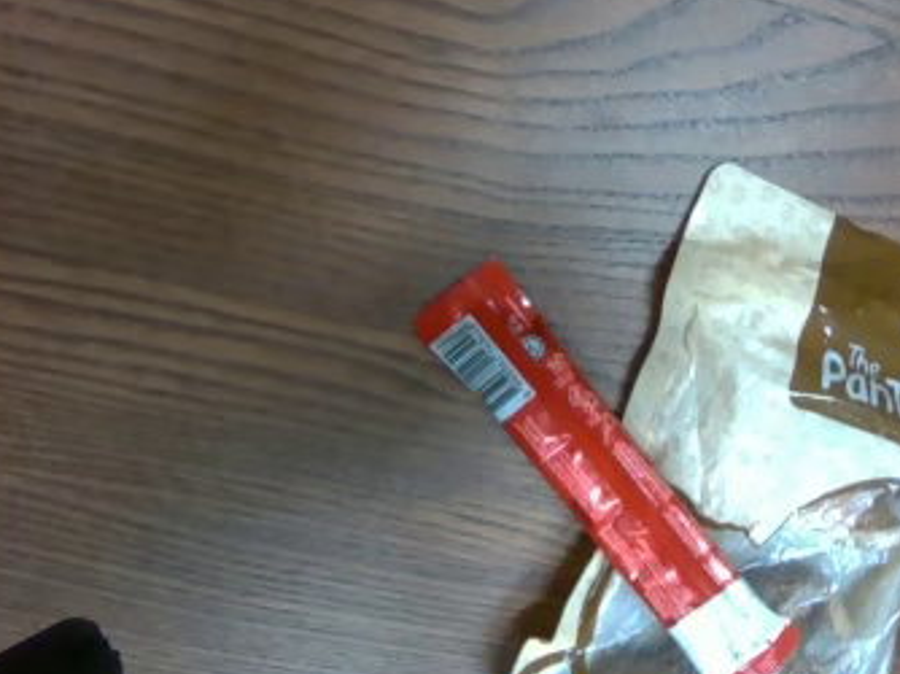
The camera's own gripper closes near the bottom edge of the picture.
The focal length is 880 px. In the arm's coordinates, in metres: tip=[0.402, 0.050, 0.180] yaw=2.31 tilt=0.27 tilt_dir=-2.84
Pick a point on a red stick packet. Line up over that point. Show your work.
Red stick packet: at (480, 327)
Spot straight below the gripper: (503, 351)
Offset right in the image ≈ -0.007 m
Offset up in the image ≈ 0.006 m
Image right, in the arm's axes = (cos(yaw), sin(yaw)) = (cos(2.31), sin(2.31)) = (-0.674, 0.739)
Image up, in the arm's axes = (-sin(yaw), cos(yaw)) = (-0.739, -0.674)
Move = offset right × image right + offset up × image up = -0.007 × (-0.674, 0.739) + 0.006 × (-0.739, -0.674) = (0.000, -0.009) m
New position = tip + move = (0.402, 0.050) + (0.000, -0.009) = (0.402, 0.041) m
Length of the move = √(0.000² + (-0.009)²) = 0.009 m
Already lined up (within 0.02 m)? 0.009 < 0.02, so yes
